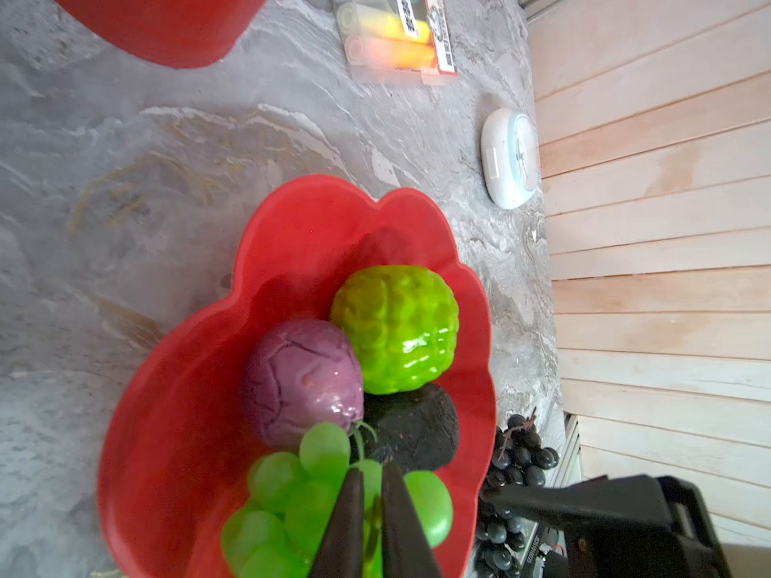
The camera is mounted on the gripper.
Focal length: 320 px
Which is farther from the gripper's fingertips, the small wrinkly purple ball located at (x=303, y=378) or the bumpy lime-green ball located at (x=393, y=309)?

the bumpy lime-green ball

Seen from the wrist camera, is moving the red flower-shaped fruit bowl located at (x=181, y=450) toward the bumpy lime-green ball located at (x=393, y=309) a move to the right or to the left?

right

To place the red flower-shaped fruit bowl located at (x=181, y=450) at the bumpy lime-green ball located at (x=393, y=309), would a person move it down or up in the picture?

up

